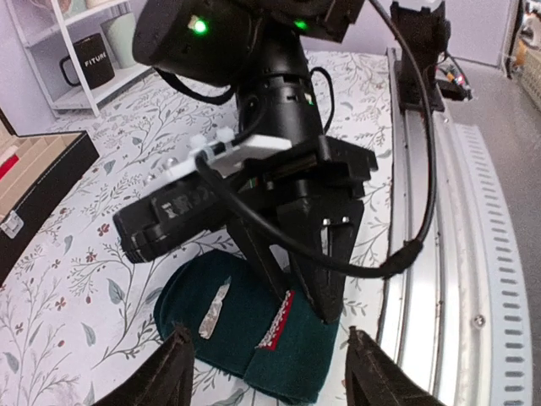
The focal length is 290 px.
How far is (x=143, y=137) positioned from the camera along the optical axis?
398 mm

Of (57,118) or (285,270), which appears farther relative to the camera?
(57,118)

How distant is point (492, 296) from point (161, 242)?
233mm

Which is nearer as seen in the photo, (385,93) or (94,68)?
(385,93)

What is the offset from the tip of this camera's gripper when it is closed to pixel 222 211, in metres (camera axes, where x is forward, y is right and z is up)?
(0.027, -0.019, 0.046)

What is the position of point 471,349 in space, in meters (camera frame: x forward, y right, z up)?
(0.147, 0.142, -0.105)

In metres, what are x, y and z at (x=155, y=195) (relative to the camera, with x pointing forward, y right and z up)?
(0.101, -0.041, 0.001)

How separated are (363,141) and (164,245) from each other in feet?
0.927

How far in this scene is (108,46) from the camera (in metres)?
0.600

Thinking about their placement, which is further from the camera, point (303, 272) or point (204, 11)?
point (303, 272)

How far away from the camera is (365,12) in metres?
0.524

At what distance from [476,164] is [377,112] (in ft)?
0.505

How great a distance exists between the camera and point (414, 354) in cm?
15.7

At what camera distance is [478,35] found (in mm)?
465

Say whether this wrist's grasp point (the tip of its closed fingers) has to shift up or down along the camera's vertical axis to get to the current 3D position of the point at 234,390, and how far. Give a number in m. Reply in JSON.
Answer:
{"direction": "down", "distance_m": 0.072}

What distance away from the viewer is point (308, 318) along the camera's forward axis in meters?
0.155

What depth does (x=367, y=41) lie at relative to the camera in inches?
22.62

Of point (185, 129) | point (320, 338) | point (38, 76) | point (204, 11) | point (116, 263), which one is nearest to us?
point (204, 11)

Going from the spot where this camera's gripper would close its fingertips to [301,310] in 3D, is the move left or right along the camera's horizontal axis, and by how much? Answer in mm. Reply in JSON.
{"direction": "right", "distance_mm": 19}

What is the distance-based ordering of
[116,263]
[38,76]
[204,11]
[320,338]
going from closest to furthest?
[204,11] → [320,338] → [116,263] → [38,76]

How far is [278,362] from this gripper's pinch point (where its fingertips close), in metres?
0.058

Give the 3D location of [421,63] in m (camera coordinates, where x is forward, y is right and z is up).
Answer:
(0.359, 0.230, 0.203)

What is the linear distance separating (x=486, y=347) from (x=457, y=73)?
18.73 inches

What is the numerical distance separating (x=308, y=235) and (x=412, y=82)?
1.264 ft

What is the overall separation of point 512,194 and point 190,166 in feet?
1.041

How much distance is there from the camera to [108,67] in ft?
1.750

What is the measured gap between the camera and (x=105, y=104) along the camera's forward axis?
1.729 feet
